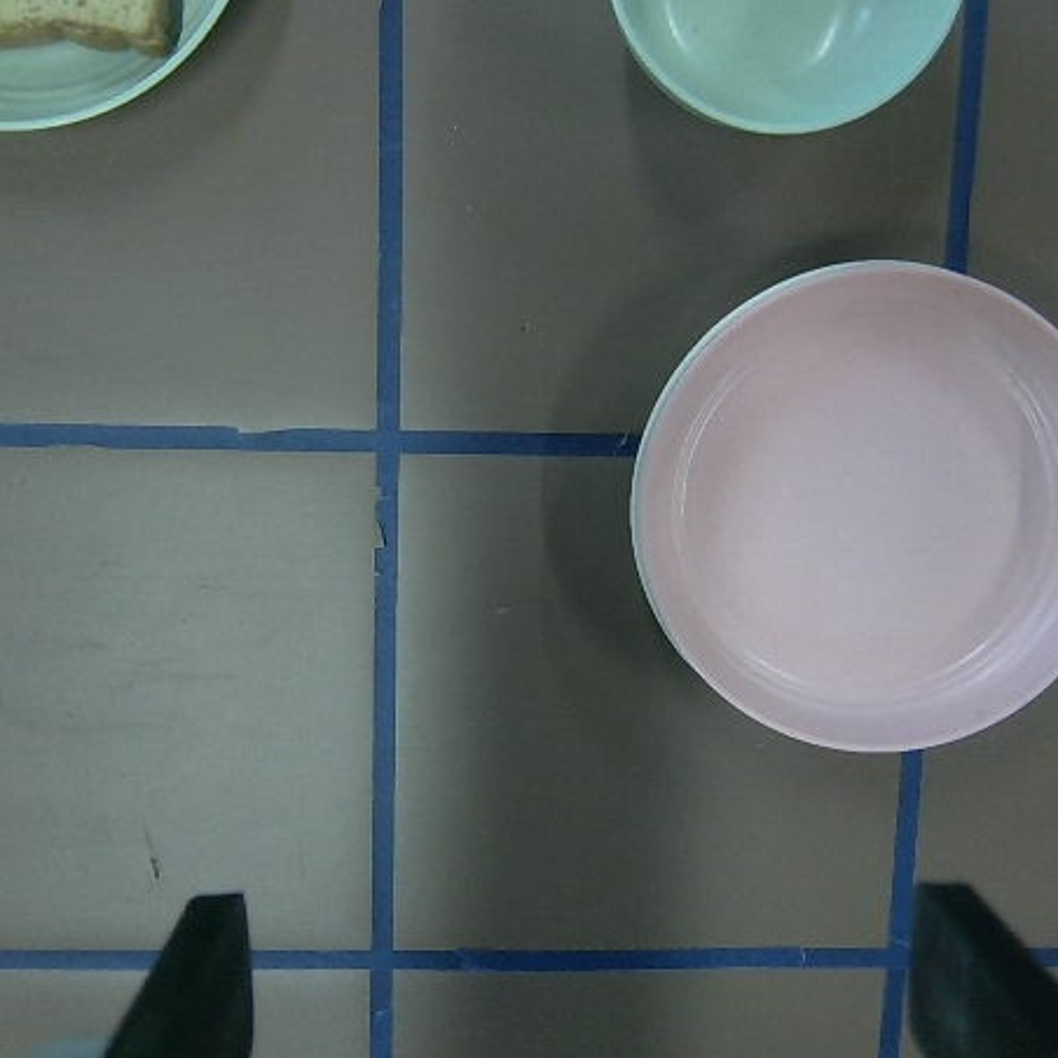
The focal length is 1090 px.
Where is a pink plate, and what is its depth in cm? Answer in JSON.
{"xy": [885, 502], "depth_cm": 47.3}
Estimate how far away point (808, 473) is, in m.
0.470
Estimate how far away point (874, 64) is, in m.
0.421
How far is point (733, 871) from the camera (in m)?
0.501
